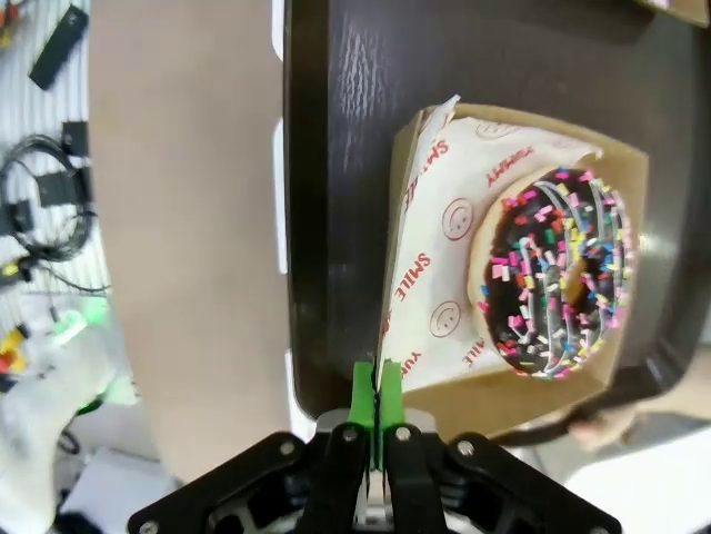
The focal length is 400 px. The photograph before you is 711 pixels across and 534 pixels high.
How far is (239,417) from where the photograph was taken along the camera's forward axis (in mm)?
537

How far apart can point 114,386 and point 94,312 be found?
166mm

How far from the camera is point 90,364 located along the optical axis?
59.2 cm

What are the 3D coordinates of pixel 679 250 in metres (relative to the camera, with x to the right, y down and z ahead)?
(0.471, -0.037, 0.450)

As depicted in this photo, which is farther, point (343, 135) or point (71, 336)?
point (71, 336)

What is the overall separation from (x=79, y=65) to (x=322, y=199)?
0.50 meters

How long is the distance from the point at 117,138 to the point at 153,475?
197.7 cm

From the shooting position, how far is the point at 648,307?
48.1cm

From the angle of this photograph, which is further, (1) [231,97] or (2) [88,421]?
(2) [88,421]

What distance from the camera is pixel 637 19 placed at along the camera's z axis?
1.110 ft

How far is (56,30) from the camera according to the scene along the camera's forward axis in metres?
0.44

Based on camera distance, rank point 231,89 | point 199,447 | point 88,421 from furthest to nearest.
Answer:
point 88,421 > point 199,447 > point 231,89

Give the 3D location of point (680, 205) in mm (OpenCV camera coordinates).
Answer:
(456, -100, 427)

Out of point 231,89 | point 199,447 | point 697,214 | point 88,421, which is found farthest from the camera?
point 88,421

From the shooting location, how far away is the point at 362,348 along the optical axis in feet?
1.57

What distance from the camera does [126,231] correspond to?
17.19 inches

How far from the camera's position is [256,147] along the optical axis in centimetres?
40.7

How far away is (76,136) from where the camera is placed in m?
0.51

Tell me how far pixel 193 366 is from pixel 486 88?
0.49m

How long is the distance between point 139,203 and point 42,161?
322 mm

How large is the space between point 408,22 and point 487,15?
8.8 cm

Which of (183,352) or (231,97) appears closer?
(231,97)

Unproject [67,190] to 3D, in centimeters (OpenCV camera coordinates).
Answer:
(-48.2, -14.2, 53.8)
